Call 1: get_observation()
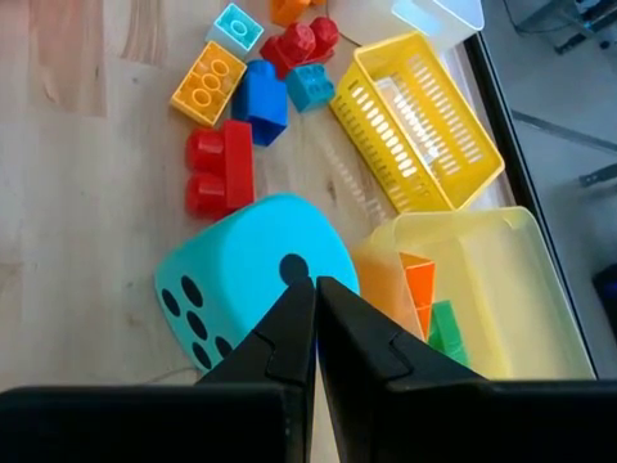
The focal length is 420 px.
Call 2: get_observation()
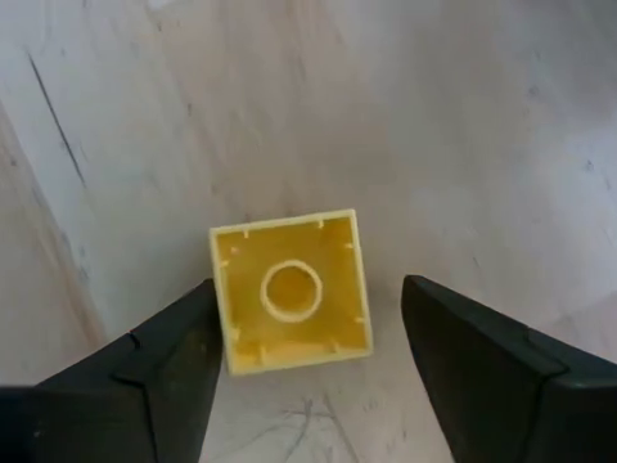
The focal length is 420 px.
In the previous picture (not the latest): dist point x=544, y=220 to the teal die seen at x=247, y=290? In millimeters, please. ~443 mm
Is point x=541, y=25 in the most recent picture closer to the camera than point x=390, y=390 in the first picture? No
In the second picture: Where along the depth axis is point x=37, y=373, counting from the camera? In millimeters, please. ~107 mm
